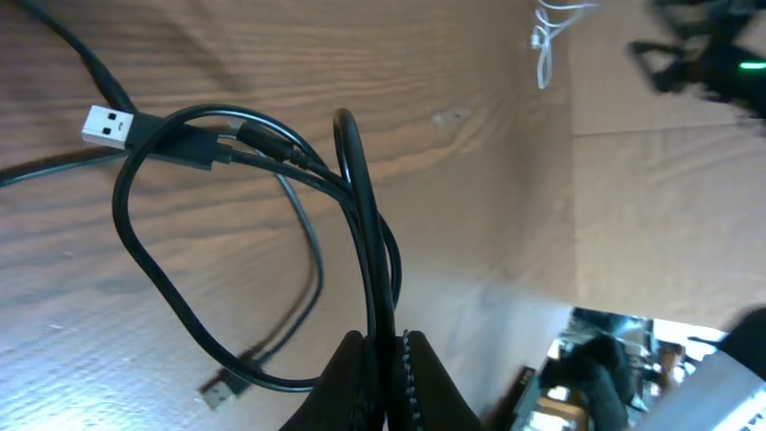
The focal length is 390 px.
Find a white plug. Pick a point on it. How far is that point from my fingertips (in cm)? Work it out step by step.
Where the fingertips would meet: at (381, 353), depth ≈ 9.5 cm
White plug: at (108, 121), depth ≈ 16.7 cm
Ahead = object depth − fingertip depth = 16.7 − 9.5 = 7.2 cm
Right of the fingertips ≈ -11.9 cm
Down from the fingertips ≈ -7.5 cm
Straight-line distance = √(ahead² + right² + down²) = √(7.2² + (-11.9)² + (-7.5)²) = 15.8 cm
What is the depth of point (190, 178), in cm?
20.9
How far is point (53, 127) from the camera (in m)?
0.16
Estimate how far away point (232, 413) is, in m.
0.23
